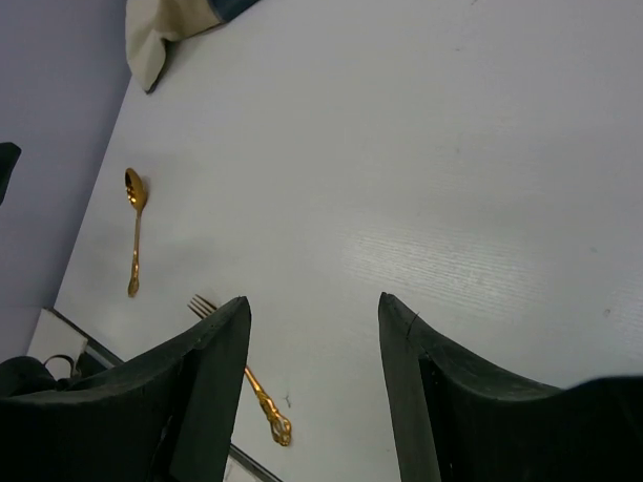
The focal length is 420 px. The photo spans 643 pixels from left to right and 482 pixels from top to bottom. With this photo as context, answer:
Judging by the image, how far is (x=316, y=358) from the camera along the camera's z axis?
1.330 ft

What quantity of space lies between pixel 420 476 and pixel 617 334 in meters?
0.262

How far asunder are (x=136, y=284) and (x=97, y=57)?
44.0cm

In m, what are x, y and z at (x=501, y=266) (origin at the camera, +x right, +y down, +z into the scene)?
(0.141, 0.020, 0.322)

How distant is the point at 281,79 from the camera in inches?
20.71

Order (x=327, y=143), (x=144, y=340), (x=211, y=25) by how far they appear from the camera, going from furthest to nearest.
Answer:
1. (x=211, y=25)
2. (x=144, y=340)
3. (x=327, y=143)

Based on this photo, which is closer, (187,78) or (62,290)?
(187,78)

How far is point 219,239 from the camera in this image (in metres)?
0.526

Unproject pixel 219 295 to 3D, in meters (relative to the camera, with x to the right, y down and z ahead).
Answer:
(-0.124, 0.066, 0.505)

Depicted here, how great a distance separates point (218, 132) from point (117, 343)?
1.115ft

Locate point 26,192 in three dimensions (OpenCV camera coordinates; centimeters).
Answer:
(-50.6, -8.3, 71.5)

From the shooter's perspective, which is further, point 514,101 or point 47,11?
point 47,11

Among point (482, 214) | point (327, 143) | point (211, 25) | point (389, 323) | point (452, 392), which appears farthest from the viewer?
point (211, 25)

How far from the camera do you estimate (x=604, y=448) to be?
31 mm

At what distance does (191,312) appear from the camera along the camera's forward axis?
527 mm

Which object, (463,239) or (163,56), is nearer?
(463,239)

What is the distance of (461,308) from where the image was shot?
334 mm

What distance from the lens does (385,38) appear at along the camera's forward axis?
0.443 metres

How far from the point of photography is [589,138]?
0.306 meters

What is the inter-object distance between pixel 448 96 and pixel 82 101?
26.28 inches

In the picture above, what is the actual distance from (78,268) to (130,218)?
0.164 metres

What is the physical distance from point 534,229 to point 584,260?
41 mm

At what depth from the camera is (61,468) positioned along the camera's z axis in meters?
0.049
